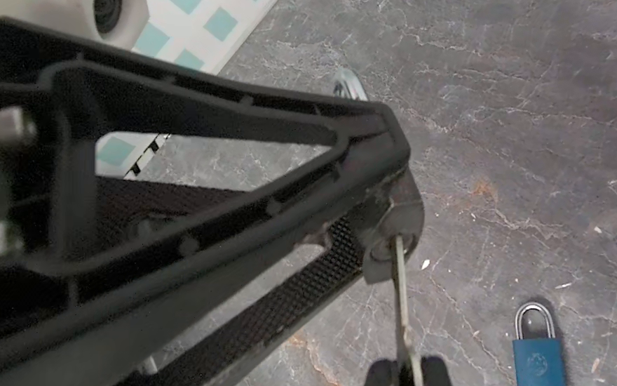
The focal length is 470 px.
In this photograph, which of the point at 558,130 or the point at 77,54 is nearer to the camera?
the point at 77,54

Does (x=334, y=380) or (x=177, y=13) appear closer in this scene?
(x=334, y=380)

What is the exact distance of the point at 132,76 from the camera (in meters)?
0.098

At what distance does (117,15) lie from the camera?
0.163 metres

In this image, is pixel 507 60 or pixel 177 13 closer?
pixel 507 60

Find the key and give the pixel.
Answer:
(400,298)

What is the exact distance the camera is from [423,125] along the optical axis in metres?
0.336

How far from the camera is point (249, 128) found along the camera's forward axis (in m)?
0.105

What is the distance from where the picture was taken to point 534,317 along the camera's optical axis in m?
0.255

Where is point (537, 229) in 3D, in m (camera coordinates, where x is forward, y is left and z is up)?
(0.267, -0.138, -0.021)

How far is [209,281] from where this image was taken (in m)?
0.084

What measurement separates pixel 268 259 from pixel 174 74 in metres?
0.042

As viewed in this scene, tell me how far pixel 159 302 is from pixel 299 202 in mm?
29

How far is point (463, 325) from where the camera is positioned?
28.0cm

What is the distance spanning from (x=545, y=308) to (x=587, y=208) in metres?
0.060

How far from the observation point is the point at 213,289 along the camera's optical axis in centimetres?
8.6

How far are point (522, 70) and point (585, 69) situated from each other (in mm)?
42

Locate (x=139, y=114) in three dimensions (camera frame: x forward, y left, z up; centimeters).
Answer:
(10.5, 3.3, 1.6)
